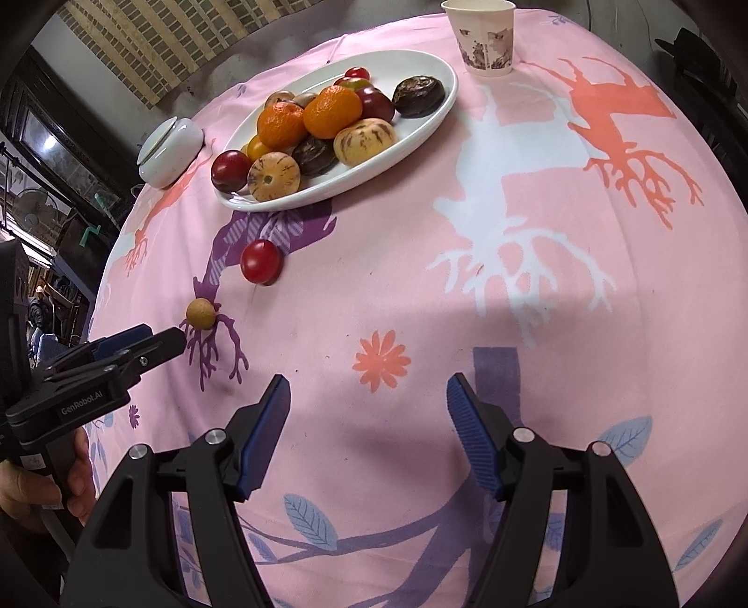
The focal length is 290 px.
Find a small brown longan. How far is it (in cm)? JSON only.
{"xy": [201, 314], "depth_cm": 20.3}
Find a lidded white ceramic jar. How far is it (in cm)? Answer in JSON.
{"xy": [171, 148], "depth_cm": 33.6}
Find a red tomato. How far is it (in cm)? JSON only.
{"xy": [261, 269], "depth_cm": 19.0}
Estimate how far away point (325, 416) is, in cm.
15.7
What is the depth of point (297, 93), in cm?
28.3
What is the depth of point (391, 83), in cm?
24.1
